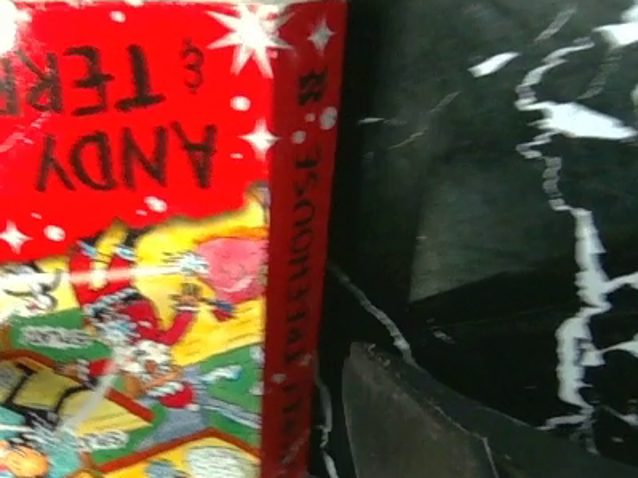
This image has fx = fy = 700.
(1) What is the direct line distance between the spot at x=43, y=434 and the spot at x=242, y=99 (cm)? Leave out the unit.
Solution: 8.8
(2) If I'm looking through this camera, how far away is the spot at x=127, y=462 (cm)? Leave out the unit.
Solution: 14.9
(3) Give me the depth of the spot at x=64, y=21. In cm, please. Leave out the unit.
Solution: 10.6
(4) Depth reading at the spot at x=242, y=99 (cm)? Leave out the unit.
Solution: 11.3
